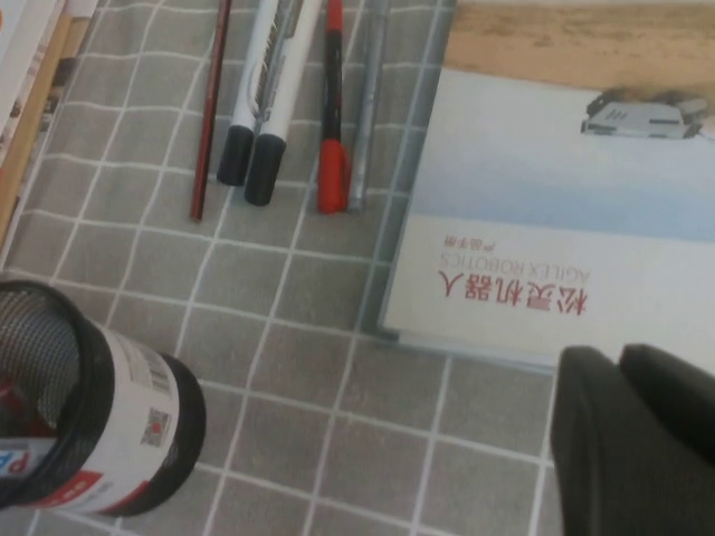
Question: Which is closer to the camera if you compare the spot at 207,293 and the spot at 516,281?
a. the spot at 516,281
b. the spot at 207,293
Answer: a. the spot at 516,281

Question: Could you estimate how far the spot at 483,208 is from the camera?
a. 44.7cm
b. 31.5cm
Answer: b. 31.5cm

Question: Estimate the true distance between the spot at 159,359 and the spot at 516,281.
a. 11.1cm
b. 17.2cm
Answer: b. 17.2cm

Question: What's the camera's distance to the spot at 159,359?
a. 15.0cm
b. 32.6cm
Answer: b. 32.6cm

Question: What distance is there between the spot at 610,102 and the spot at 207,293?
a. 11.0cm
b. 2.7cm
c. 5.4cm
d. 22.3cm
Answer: d. 22.3cm

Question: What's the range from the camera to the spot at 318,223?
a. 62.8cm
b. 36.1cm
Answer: b. 36.1cm

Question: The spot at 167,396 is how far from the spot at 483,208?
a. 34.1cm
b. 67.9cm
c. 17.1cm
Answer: c. 17.1cm

